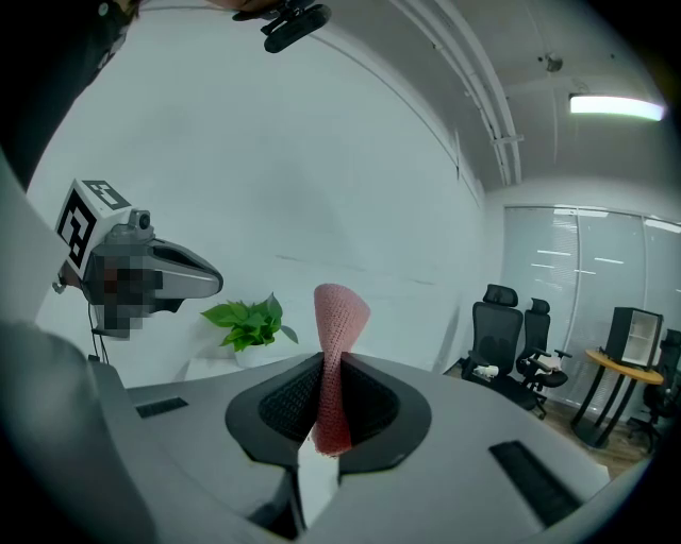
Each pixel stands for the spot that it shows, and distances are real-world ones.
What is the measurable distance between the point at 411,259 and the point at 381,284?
0.791ft

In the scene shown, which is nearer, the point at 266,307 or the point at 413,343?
the point at 266,307

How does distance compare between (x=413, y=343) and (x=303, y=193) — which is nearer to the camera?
(x=303, y=193)

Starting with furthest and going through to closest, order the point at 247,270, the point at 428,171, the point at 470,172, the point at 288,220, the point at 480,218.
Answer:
1. the point at 480,218
2. the point at 470,172
3. the point at 428,171
4. the point at 288,220
5. the point at 247,270

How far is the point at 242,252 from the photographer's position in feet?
1.263

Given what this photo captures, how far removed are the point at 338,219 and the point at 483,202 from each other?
234.0cm

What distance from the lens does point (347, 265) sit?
1.870 ft

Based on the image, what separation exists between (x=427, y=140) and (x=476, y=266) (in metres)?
1.507

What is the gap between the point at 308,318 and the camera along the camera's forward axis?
510 millimetres

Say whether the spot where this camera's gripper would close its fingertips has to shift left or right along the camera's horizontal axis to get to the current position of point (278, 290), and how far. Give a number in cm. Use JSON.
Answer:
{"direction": "left", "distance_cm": 17.5}

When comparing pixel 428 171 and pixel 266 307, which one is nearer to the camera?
pixel 266 307

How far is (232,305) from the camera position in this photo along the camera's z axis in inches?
13.44

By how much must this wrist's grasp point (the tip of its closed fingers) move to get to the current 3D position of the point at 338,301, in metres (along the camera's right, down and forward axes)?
(0.006, -0.033, 0.009)

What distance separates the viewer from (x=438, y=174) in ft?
2.886

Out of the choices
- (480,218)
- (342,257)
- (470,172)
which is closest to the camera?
(342,257)

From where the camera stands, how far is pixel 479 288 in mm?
1790

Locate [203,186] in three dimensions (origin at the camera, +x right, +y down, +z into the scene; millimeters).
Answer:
(-348, -222, 304)

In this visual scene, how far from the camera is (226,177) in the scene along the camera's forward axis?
33.1 centimetres

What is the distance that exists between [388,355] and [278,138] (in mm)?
1041

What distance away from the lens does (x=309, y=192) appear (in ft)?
1.516

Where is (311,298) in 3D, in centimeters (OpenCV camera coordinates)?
(-9.5, 7.9, 50.9)

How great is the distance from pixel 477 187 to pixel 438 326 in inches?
66.43

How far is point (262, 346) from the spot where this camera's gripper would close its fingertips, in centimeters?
32.7

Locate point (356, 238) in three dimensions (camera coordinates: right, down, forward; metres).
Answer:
(0.060, -0.129, 0.580)

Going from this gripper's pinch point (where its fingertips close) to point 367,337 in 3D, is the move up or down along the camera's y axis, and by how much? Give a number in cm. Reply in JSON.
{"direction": "down", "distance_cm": 22.9}

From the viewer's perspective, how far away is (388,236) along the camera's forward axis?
67.1 cm

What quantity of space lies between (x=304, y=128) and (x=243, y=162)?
239mm
